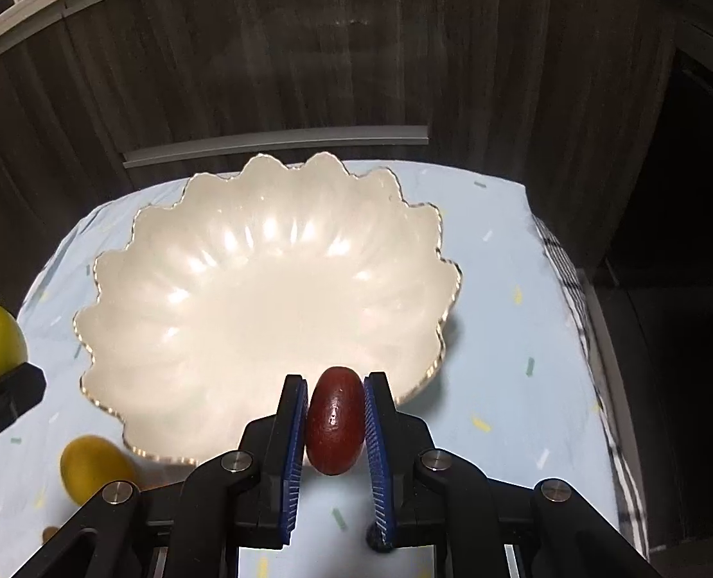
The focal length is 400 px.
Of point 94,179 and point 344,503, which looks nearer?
point 344,503

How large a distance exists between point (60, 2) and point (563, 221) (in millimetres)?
1028

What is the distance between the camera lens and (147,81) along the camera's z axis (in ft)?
1.74

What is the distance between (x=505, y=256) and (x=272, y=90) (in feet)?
1.47

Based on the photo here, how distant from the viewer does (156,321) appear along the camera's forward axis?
1.005ft

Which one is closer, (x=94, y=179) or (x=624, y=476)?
(x=624, y=476)

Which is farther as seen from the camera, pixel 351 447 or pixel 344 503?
pixel 344 503

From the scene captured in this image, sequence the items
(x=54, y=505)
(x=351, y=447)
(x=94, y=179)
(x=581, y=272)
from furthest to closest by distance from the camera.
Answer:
(x=581, y=272), (x=94, y=179), (x=54, y=505), (x=351, y=447)

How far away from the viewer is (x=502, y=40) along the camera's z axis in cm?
46.5

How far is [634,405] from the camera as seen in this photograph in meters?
0.61

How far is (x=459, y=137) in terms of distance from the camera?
0.61 m

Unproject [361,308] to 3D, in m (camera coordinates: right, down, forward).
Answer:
(0.004, 0.016, 0.313)

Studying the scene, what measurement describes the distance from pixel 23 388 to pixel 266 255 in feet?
0.86

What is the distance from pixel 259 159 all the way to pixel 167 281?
0.466 ft

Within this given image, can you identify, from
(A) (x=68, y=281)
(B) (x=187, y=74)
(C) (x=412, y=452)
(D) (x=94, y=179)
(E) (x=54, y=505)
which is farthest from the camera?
(D) (x=94, y=179)

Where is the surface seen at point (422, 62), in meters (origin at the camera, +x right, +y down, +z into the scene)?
(0.102, -0.334, 0.511)

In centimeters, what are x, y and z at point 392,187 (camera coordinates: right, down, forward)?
(3.0, -8.3, 31.7)

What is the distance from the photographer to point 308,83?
0.55m

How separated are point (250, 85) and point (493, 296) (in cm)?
49.3

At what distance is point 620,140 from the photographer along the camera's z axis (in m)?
0.56

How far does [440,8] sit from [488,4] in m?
0.07

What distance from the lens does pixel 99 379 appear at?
0.22 m

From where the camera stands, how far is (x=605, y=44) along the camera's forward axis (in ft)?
1.42
